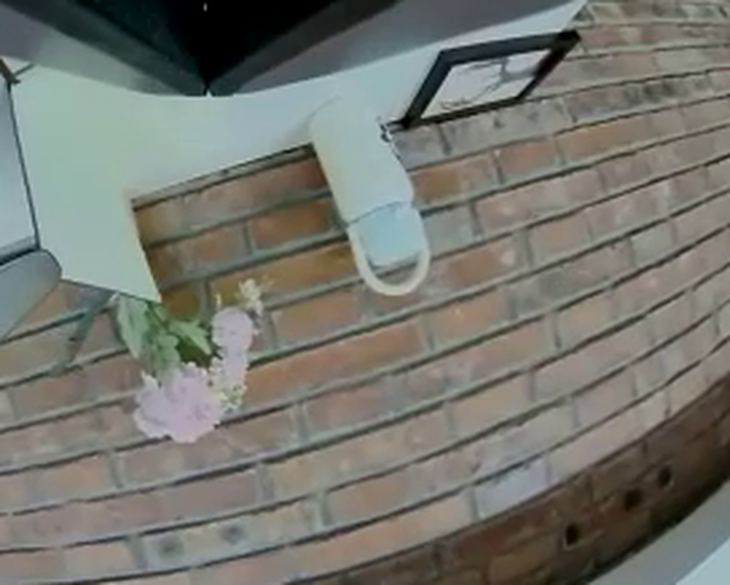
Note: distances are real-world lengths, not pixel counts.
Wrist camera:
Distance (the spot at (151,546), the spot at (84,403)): 206 millimeters
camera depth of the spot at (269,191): 498 millimeters
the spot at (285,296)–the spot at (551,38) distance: 446 millimeters
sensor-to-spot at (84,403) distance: 409 millimeters
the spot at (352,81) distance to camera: 411 millimeters
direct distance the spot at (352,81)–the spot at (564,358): 443 millimeters
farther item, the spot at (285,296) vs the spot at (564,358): The spot at (564,358)
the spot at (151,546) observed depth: 410 millimeters
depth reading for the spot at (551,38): 455 millimeters
